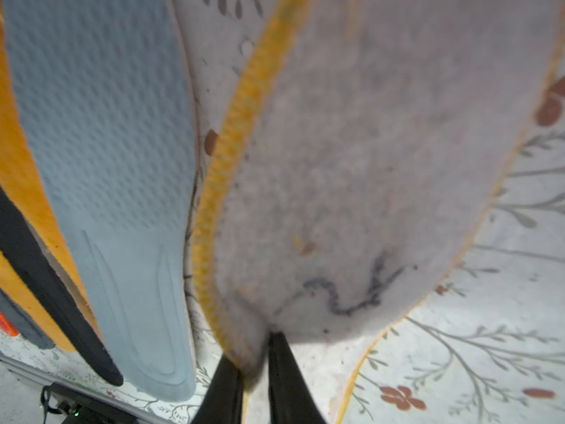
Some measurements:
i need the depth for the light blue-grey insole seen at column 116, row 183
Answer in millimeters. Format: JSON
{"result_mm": 99}
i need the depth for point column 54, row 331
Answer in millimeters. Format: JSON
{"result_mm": 225}
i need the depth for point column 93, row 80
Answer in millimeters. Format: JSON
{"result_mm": 79}
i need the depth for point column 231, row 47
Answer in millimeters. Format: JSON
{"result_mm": 71}
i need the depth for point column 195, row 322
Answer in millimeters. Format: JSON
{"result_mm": 141}
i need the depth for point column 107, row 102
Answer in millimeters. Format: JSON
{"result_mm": 82}
